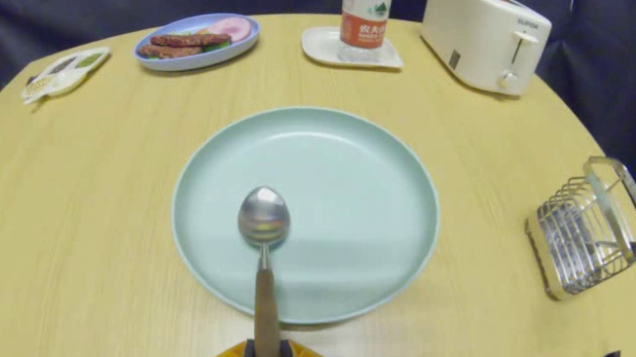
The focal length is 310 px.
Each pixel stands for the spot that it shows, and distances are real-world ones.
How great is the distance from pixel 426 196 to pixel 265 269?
14.9 centimetres

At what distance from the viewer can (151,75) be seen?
1.317 feet

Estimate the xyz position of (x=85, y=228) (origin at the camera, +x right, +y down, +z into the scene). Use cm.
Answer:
(-21.0, 4.7, 22.5)

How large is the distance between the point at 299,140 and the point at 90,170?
0.743 ft

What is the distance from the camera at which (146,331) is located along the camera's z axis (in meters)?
0.174

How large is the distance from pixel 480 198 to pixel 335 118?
16.9cm

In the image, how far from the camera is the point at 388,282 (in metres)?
0.212

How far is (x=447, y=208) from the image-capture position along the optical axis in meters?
0.269

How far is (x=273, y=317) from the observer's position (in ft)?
0.495

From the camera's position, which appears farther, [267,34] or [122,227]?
[267,34]

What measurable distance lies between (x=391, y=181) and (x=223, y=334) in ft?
0.650

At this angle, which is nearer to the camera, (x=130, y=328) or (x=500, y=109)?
(x=130, y=328)

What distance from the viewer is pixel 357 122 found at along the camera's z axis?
0.295 metres

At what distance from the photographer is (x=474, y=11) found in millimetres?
314

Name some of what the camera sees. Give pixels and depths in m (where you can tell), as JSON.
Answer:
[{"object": "pale green plate", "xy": [345, 173], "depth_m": 0.281}, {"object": "wire cutlery holder", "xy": [583, 227]}, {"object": "spoon", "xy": [264, 220], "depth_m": 0.220}]

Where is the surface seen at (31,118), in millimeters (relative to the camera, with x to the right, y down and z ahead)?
(-453, -133, 338)

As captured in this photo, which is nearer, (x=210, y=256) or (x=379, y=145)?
(x=210, y=256)

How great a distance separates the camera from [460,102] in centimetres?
39.2
